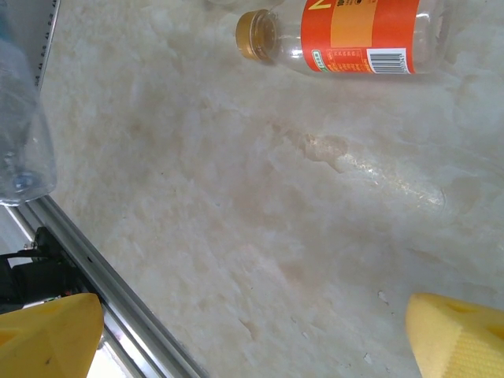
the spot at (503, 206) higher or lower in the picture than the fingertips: higher
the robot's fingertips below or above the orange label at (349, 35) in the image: below
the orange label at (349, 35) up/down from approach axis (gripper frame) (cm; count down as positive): -7.7
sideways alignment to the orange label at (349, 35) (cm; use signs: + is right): 6.3
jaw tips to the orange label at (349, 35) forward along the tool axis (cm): 15.5
